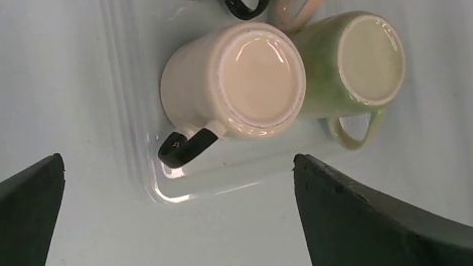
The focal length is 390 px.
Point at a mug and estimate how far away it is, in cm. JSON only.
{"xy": [232, 84], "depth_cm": 26.7}
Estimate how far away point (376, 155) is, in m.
0.425
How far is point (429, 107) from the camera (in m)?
0.460
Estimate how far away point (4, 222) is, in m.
0.101
